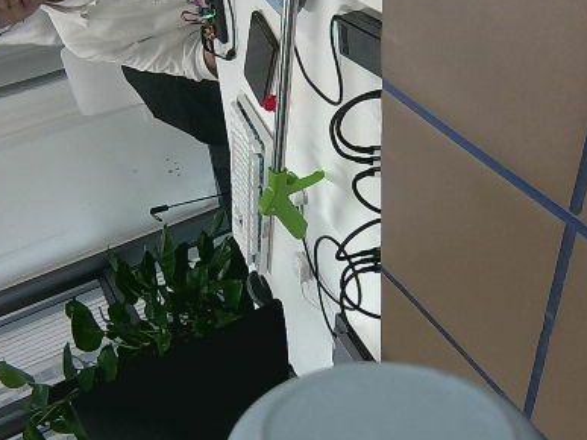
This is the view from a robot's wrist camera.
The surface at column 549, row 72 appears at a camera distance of 45 cm.
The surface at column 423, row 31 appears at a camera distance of 56 cm.
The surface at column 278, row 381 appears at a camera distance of 110 cm.
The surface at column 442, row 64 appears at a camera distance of 56 cm.
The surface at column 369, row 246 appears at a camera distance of 95 cm.
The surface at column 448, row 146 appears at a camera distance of 59 cm.
